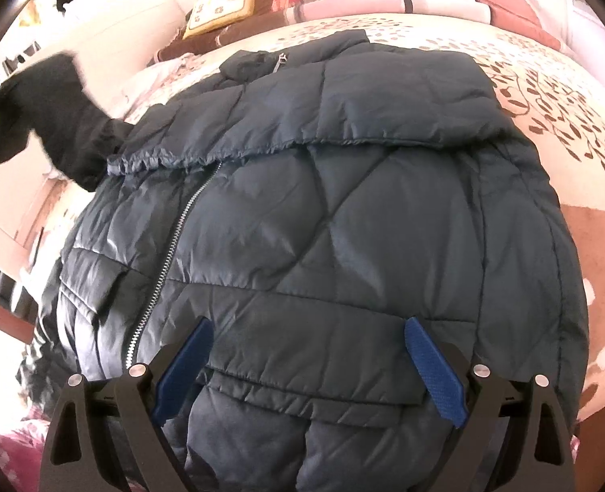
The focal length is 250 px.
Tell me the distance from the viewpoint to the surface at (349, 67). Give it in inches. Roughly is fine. Looks like 8 inches.
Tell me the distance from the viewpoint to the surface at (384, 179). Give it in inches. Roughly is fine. Looks like 6 inches.
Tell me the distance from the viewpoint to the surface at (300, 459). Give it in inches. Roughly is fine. Looks like 3 inches.
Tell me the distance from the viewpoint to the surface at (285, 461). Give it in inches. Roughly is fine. Looks like 3 inches.
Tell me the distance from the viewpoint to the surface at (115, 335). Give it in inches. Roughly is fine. Looks like 5 inches.
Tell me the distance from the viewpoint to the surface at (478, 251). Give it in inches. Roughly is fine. Looks like 4 inches.
